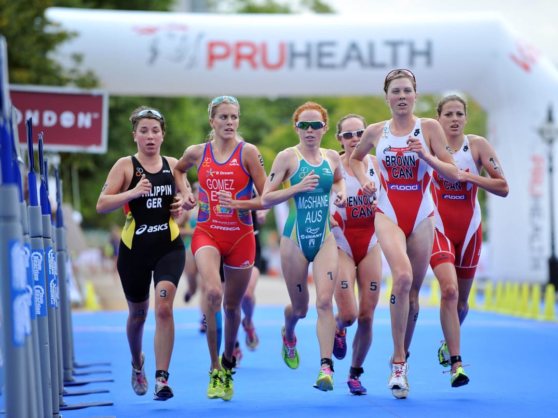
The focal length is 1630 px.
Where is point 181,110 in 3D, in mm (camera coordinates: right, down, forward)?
(-4593, -4630, 76508)

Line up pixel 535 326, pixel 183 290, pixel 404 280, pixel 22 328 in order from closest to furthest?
1. pixel 22 328
2. pixel 404 280
3. pixel 535 326
4. pixel 183 290

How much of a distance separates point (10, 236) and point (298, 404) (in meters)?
5.82

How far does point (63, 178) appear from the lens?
45.4 m

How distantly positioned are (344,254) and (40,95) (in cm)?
936

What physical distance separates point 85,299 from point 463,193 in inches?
1237

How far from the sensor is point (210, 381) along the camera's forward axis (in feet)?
47.7

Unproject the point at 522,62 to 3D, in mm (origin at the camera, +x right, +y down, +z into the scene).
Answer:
(5667, -3406, 37740)

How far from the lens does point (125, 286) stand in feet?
47.1

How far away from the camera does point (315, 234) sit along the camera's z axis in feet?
47.1

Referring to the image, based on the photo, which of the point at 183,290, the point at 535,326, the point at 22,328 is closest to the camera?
the point at 22,328

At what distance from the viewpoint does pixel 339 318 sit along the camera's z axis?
16.0 metres

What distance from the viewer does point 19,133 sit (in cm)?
2357

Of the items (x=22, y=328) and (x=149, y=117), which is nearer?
(x=22, y=328)

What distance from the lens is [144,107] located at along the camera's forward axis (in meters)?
15.4

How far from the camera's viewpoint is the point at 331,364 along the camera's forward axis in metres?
13.5

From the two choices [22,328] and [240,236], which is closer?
[22,328]

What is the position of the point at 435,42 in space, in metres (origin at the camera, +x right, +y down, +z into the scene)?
(3.48, -3.72, 36.21)

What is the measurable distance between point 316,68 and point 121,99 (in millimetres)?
27095

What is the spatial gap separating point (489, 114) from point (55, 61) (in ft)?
35.1

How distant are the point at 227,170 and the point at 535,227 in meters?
24.7

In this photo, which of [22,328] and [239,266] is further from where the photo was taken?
[239,266]

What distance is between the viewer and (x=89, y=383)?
17.5m
